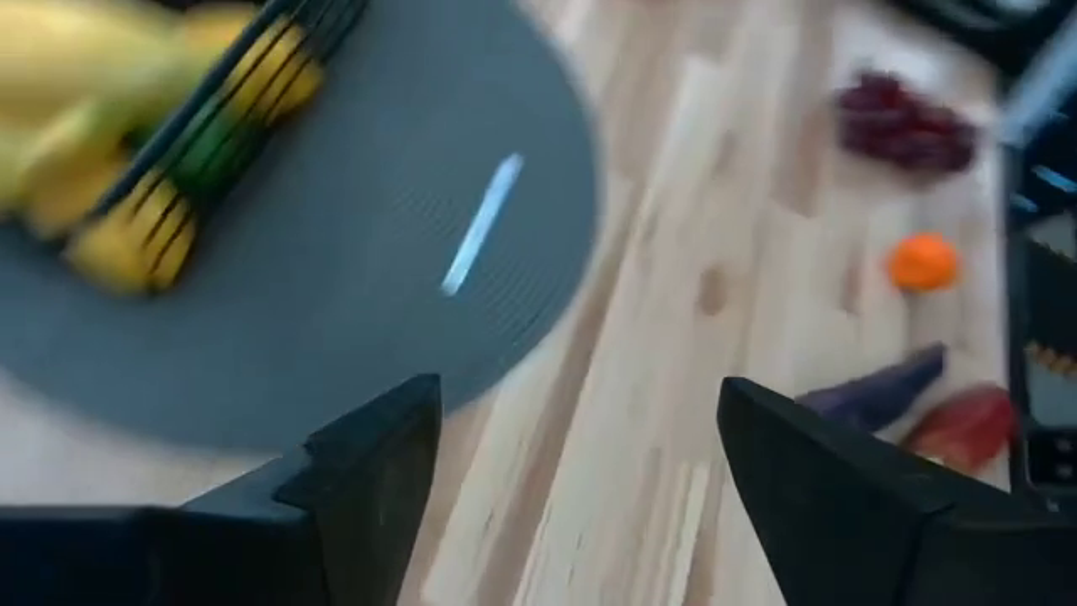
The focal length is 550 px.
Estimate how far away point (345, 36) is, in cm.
34.1
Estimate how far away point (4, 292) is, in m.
0.246
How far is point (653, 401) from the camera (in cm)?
32.2
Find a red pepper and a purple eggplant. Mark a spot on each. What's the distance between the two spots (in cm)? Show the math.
Red pepper: pixel (963, 431), depth ≈ 34.3 cm
Purple eggplant: pixel (865, 403), depth ≈ 33.2 cm
Offset in the image plane ≈ 7.3 cm
Depth offset = 34.3 - 33.2 = 1.1 cm
Straight-line distance = sqrt(offset in the image plane^2 + depth offset^2) = sqrt(7.3^2 + 1.1^2) = 7.4 cm
